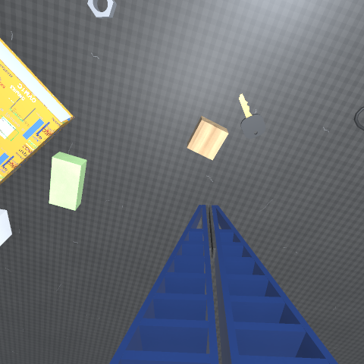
depth of the key at pixel <251, 121> (centimeters) = 25.2
nearest to cam (the nut at pixel <106, 13>|point <170, 160>) = nut at pixel <106, 13>
point <75, 326> depth (centimeters) = 44.0
distance camera to the block at pixel <207, 138> (centimeters) = 24.8
farther of point <93, 354> and point <68, 12> = point <93, 354>
